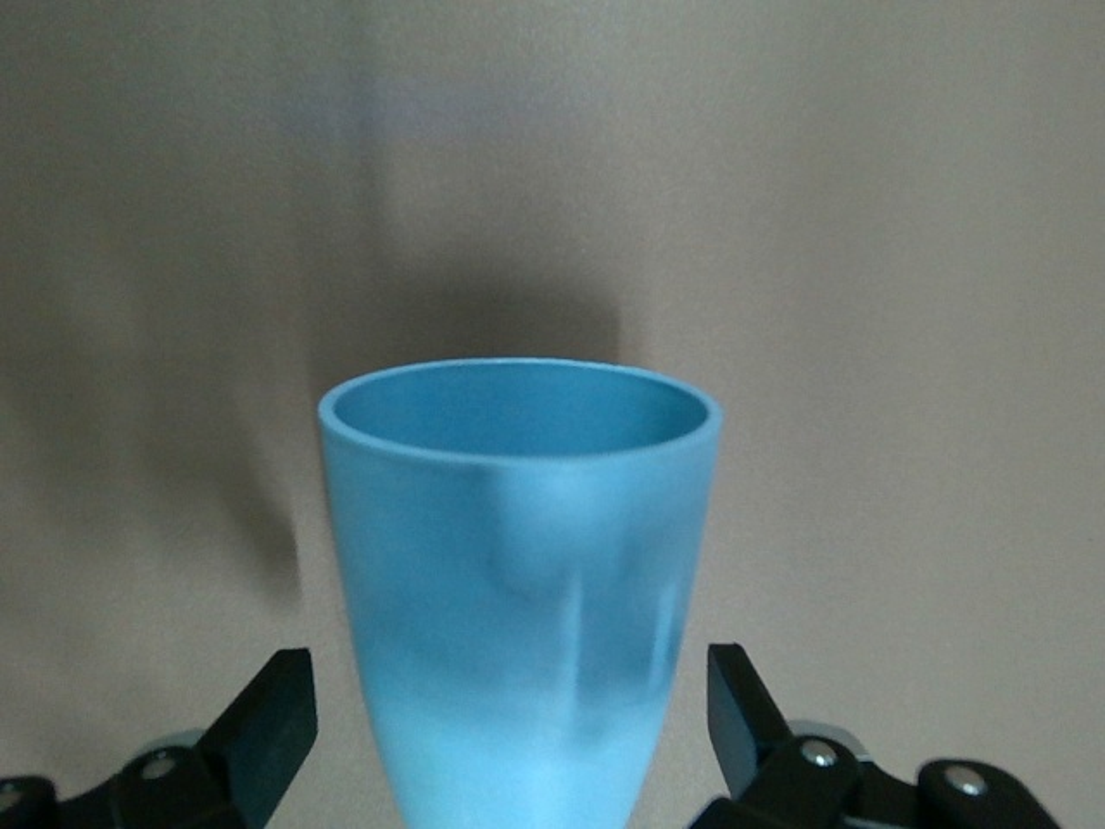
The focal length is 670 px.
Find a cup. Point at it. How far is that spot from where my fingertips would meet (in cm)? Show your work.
Where the fingertips would meet: at (512, 660), depth ~ 16.4 cm
Cup: at (520, 499), depth ~ 10.7 cm
Ahead = object depth - fingertip depth = 10.7 - 16.4 = -5.7 cm
Right of the fingertips ~ 0.5 cm
Down from the fingertips ~ -4.7 cm
Straight-line distance = sqrt(ahead**2 + right**2 + down**2) = sqrt((-5.7)**2 + 0.5**2 + (-4.7)**2) = 7.4 cm
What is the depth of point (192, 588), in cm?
16.8
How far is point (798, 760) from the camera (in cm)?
10.3
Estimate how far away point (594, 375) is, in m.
0.16
